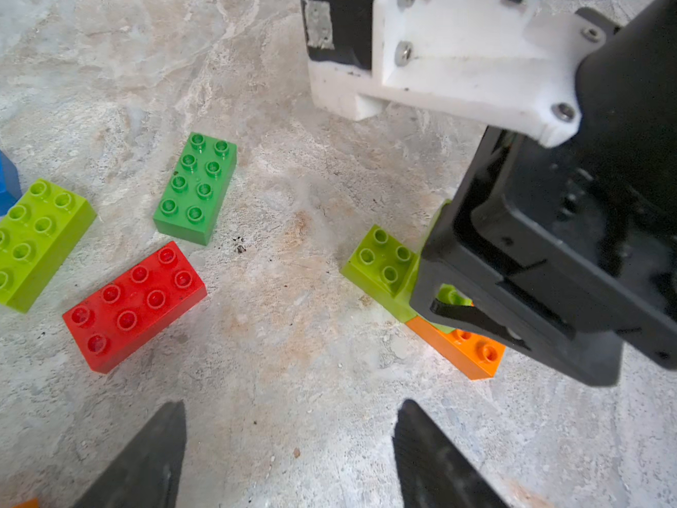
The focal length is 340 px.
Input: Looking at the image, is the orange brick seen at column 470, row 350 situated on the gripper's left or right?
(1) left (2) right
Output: 2
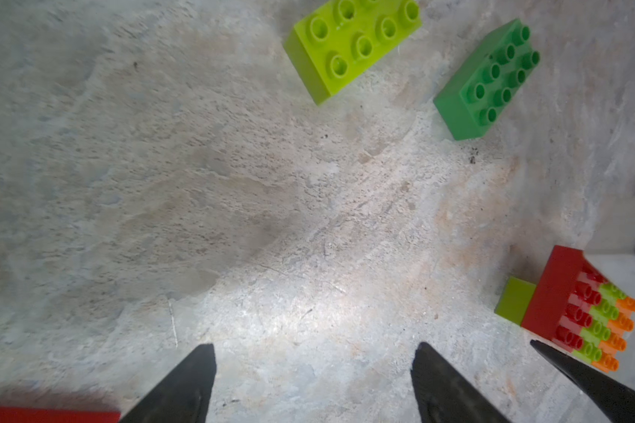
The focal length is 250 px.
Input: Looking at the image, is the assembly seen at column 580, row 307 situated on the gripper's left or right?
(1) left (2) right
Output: 2
